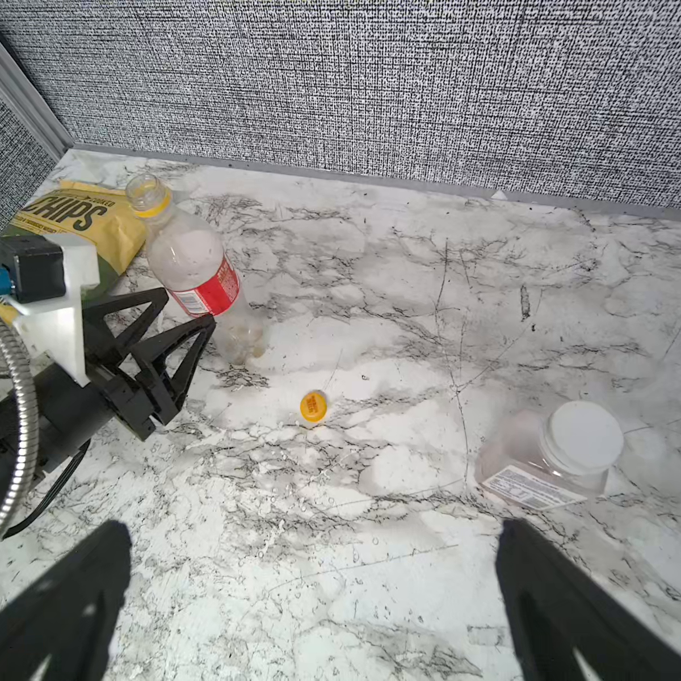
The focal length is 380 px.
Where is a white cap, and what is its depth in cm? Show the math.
Pixel: (581, 438)
Edges: (566, 471), (599, 406)
Size in the image = √((599 − 566)² + (471 − 406)²) = 73 px
True size ≈ 4.3 cm
Depth = focal length × true size ÷ size in the image = 380 × 4.3 ÷ 73 = 22.4 cm
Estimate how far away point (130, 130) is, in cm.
70.4
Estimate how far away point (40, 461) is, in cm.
24.7
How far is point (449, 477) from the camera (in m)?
0.38
